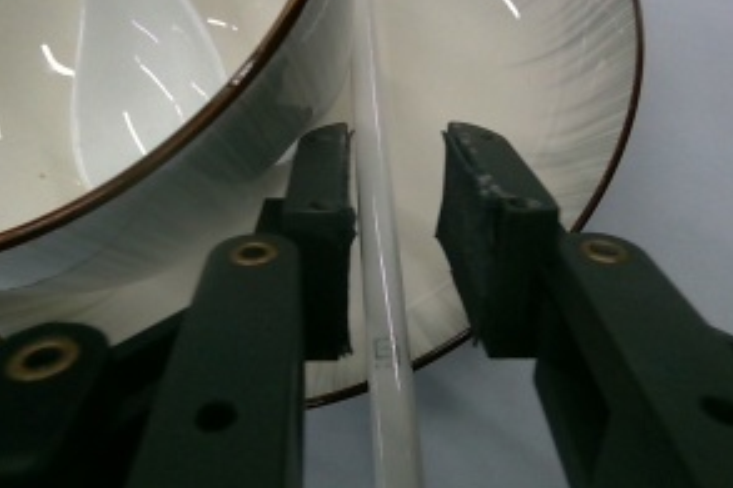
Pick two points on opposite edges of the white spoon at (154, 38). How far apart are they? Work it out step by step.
Real size ≈ 3.2 cm
Edges: (79, 40), (209, 37)
Size in pixels = sqrt((209 - 79)^2 + (40 - 37)^2) = 130 px
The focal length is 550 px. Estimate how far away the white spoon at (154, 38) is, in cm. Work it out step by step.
Depth = focal length * real size / size in pixels = 550 * 3.2 / 130 = 13.5 cm
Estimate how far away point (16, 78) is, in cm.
13.6
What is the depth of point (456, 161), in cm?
9.2
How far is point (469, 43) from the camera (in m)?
0.149
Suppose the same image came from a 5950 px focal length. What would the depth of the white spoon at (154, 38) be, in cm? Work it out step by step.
Depth = focal length * real size / size in pixels = 5950 * 3.2 / 130 = 146.5 cm
